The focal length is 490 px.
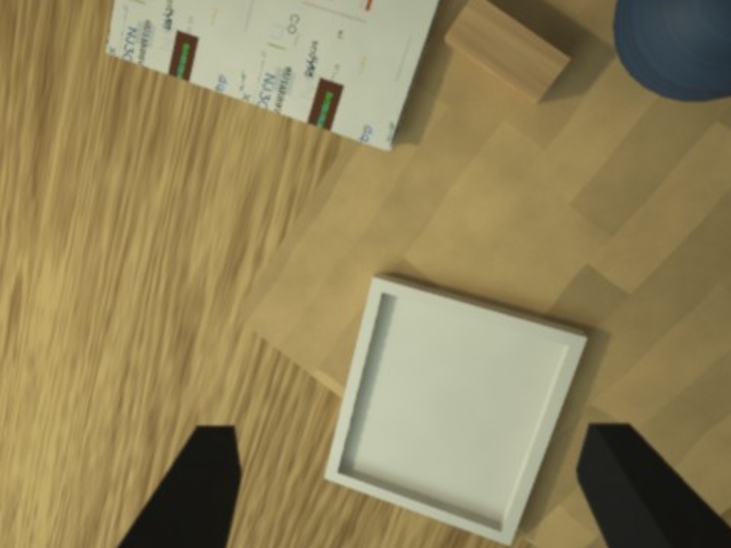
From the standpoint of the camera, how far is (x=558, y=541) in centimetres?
29.9

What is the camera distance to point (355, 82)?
246 mm

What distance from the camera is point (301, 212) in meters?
0.28

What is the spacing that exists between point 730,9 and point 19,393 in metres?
0.46

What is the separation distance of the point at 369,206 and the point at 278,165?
0.189 feet

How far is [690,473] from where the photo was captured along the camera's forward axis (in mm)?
273

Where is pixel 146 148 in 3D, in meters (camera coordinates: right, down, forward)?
(-0.133, -0.077, 0.293)

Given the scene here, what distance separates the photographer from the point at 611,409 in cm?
27.3

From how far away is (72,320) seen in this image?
0.34 m

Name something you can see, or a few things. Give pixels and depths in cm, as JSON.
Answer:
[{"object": "block", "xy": [506, 49], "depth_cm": 22.4}, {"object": "ball", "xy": [725, 0], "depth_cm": 16.2}, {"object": "tray", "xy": [450, 406], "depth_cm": 28.9}]

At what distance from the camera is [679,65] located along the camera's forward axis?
7.09 inches

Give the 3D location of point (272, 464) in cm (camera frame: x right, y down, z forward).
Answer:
(-6.2, 12.4, 33.0)

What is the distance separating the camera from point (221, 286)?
12.03 inches
